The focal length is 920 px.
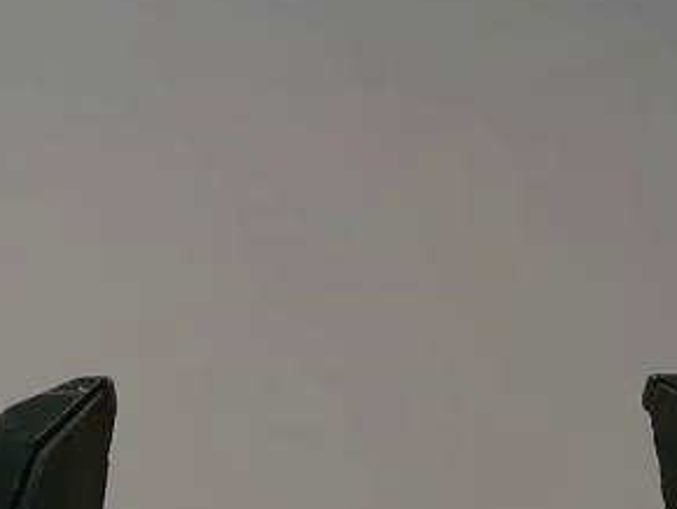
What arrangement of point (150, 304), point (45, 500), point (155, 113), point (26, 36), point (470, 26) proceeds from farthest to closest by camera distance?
point (470, 26) > point (26, 36) > point (155, 113) > point (150, 304) > point (45, 500)

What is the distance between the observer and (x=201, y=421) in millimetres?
232

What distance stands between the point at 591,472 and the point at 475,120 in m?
0.195

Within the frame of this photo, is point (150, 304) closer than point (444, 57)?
Yes

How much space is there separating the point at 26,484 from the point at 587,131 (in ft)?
1.087

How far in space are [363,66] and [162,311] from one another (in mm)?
194

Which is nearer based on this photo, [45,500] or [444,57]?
[45,500]

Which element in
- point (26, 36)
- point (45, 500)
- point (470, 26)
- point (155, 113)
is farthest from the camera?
point (470, 26)

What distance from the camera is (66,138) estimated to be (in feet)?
1.155

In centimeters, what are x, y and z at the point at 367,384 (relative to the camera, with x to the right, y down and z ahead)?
(0.8, 3.5, 24.8)

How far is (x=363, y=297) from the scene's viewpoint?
281 mm

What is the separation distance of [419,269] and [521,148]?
98 millimetres

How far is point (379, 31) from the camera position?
458 millimetres

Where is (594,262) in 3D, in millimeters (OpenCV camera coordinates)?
(83, 3, 305)

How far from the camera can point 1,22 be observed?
0.441 metres

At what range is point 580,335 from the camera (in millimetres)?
272

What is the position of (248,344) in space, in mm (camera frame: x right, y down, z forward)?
(-26, 26, 259)

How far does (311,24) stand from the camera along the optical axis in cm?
46.1

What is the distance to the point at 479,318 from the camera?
0.275 m

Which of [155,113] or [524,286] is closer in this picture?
[524,286]

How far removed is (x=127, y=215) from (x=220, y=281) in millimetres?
48

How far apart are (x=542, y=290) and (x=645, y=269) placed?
0.128 ft

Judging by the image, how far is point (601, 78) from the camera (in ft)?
1.407
